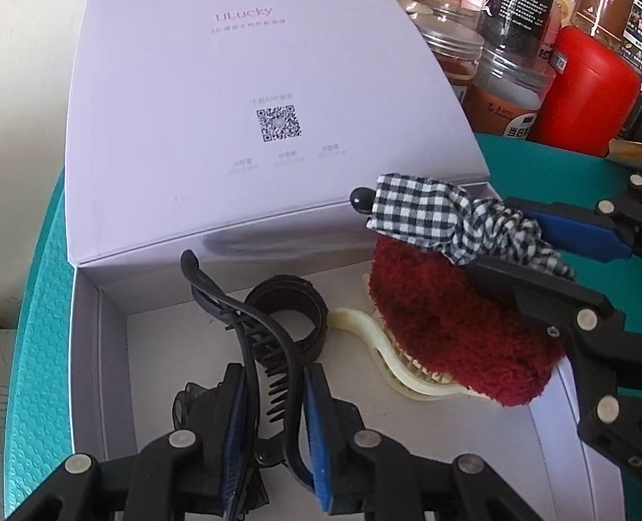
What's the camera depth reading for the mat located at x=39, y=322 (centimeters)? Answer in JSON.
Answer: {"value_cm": 16.8}
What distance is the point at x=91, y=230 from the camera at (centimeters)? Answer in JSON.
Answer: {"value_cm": 13.6}
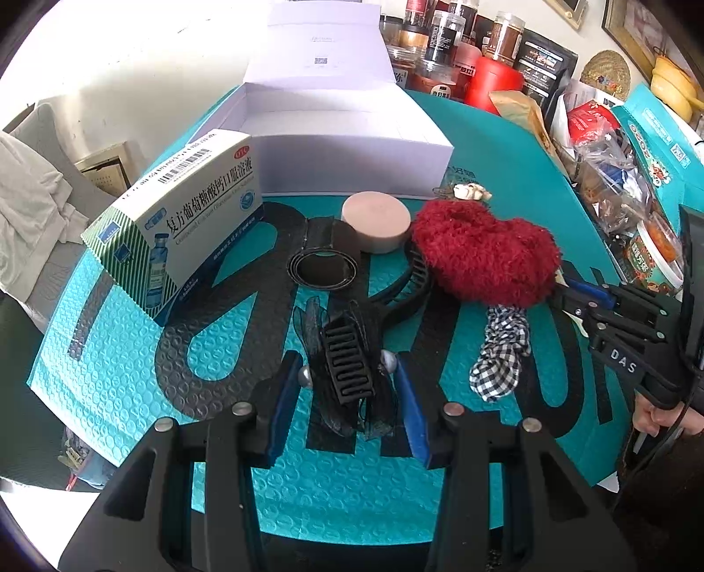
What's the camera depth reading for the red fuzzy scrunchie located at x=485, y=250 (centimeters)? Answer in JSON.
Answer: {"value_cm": 14.0}
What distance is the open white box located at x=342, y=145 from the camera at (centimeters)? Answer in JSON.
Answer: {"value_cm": 19.2}
